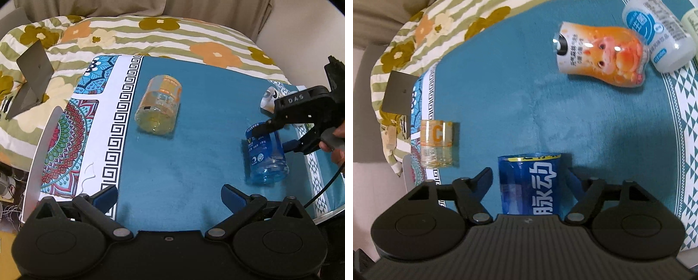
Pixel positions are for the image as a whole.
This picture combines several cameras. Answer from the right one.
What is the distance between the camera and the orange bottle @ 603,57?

Around 11.4cm.

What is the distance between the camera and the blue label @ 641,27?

Around 10.0cm.

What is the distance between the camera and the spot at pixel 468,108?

Around 25.4cm.

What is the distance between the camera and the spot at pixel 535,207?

Around 11.8cm.

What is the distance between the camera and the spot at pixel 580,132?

Around 17.3cm.

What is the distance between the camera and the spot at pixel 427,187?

Around 7.8cm.

